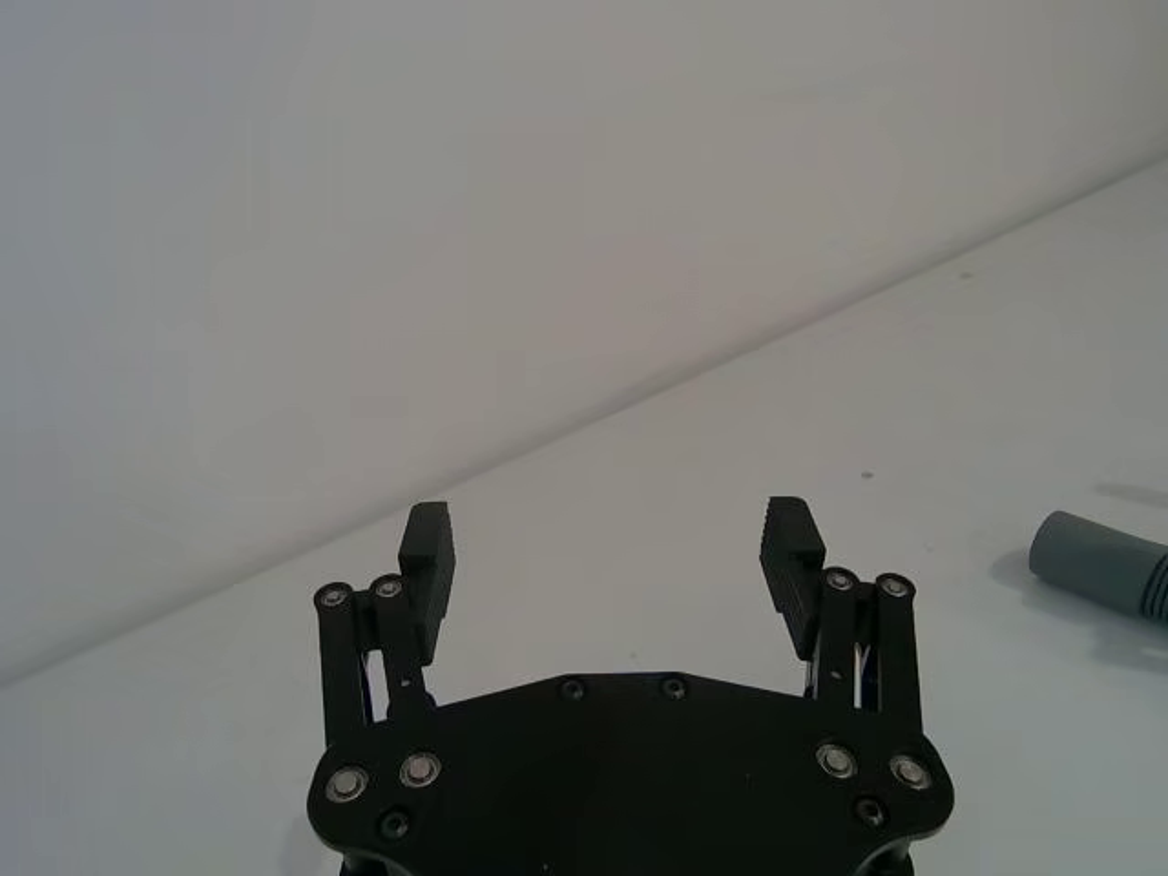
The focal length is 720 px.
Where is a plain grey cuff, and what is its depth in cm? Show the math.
Position in the image: (1095, 568)
Edge pixels: (1093, 603), (1117, 530)
Apparent size = sqrt((1117 - 1093)^2 + (603 - 530)^2) = 77 px
Real size: about 3.1 cm
Depth = focal length * real size / apparent size = 720 * 3.1 / 77 = 29.0 cm
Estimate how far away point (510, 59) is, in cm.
37.2
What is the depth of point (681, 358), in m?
0.516
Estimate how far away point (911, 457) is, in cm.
40.2
